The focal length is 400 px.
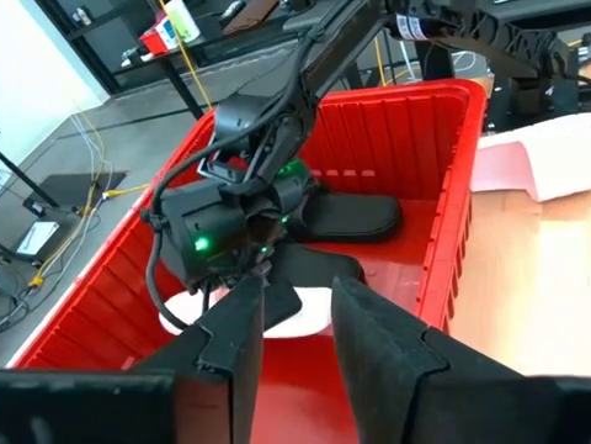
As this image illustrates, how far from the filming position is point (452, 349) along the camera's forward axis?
0.069 meters

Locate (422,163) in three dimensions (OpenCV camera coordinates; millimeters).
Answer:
(191, -88, 619)

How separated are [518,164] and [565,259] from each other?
14.1cm

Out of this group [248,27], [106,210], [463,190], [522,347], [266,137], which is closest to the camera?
[266,137]

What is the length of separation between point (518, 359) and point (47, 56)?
218.98 inches

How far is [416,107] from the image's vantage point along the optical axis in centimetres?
55.7

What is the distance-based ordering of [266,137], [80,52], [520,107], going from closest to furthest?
[266,137], [520,107], [80,52]

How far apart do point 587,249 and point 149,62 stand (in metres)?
2.681

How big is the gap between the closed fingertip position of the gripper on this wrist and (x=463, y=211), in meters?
0.314

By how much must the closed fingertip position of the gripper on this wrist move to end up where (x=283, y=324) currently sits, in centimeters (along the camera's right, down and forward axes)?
(-1.5, 9.4, 33.4)

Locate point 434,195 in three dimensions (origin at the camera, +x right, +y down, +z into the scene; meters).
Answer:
(0.219, -0.042, 0.654)

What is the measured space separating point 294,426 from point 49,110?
5.263 meters

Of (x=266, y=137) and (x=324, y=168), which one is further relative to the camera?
(x=324, y=168)

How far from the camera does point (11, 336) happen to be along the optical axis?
2457mm

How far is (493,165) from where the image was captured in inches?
23.66

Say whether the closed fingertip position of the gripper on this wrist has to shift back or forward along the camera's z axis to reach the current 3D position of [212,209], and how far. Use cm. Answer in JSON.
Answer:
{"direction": "forward", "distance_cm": 22.2}

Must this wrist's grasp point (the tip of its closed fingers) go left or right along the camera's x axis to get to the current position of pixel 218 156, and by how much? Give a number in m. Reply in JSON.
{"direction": "left", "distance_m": 0.072}

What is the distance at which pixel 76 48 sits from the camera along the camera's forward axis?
4.834m

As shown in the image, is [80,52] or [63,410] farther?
[80,52]

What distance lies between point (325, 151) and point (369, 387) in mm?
621

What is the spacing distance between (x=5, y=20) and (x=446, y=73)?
16.425ft

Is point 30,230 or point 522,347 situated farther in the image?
point 30,230

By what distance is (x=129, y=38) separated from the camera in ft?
15.596

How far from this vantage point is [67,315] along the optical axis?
1.575 feet

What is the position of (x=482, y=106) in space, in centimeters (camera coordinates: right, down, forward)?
(21.4, -13.3, 47.9)

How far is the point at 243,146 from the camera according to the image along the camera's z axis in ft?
1.123

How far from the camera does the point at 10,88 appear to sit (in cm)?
413.9
